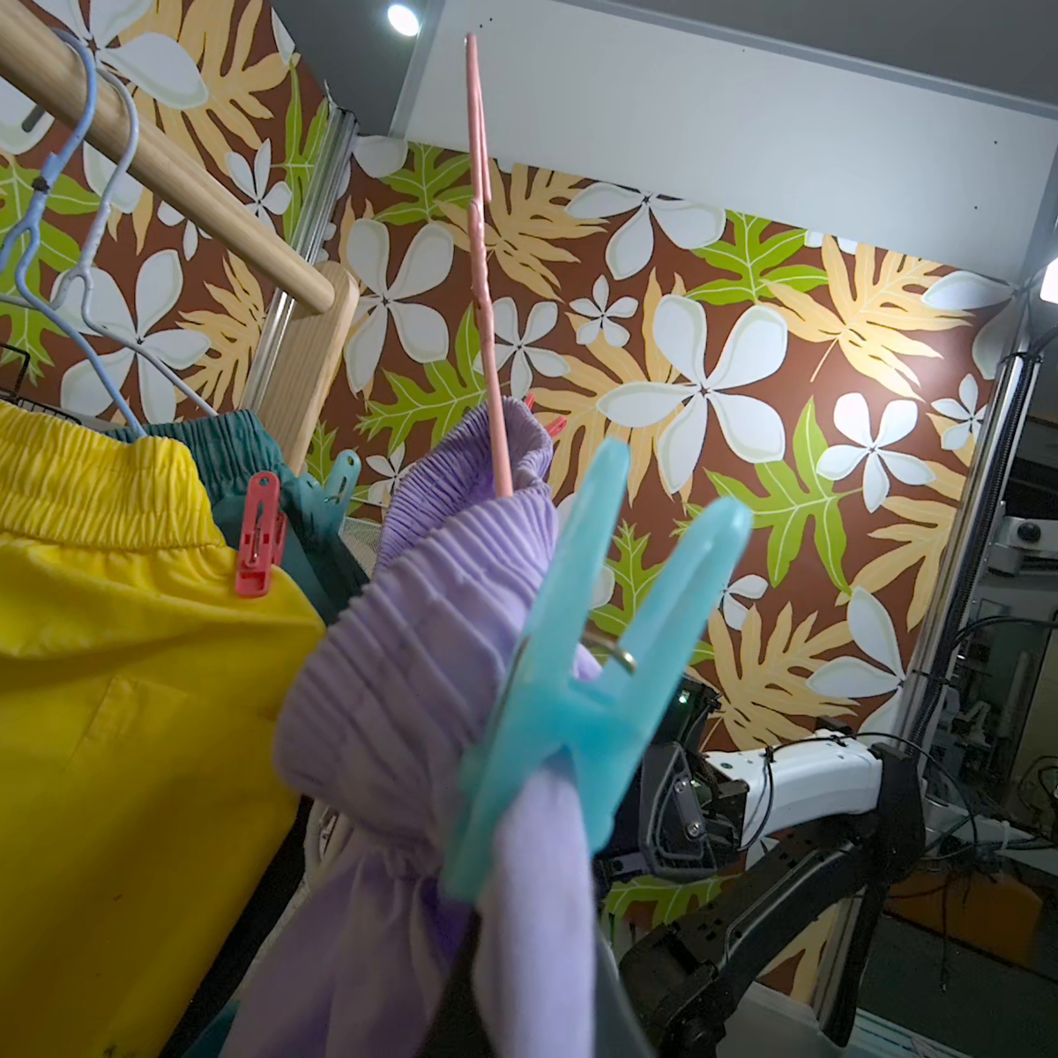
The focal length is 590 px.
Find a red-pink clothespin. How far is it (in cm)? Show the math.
Pixel: (264, 519)
Edges: (253, 597), (273, 472)
Size in pixels = √((273 − 253)² + (597 − 472)²) = 127 px
Real size ≈ 5.3 cm
Distance from the camera = focal length × real size / size in pixels = 590 × 5.3 / 127 = 24.6 cm
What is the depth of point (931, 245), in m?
0.82
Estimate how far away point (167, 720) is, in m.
0.23
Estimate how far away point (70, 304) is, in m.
0.63
